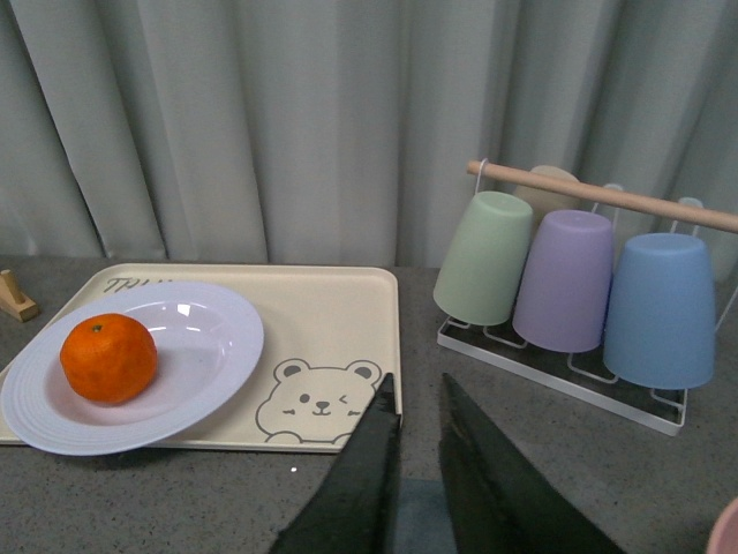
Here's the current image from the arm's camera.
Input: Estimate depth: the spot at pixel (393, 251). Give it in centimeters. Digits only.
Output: 62.8
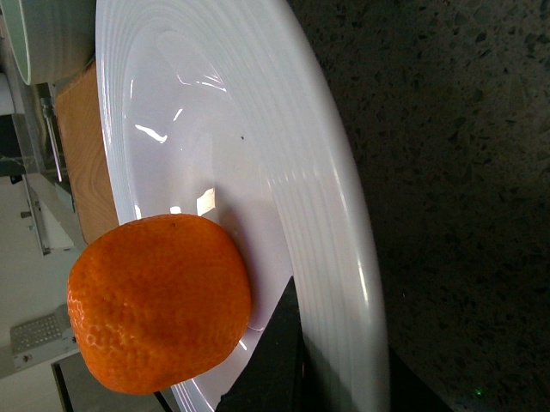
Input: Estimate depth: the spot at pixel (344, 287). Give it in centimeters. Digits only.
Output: 6.0
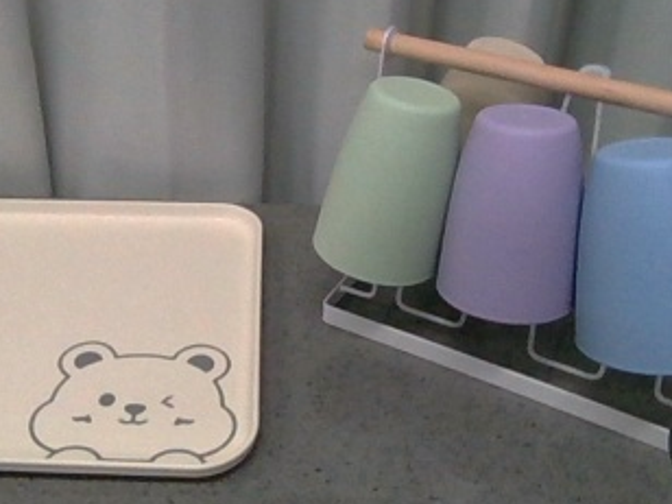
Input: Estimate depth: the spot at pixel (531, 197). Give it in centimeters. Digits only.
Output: 47.0
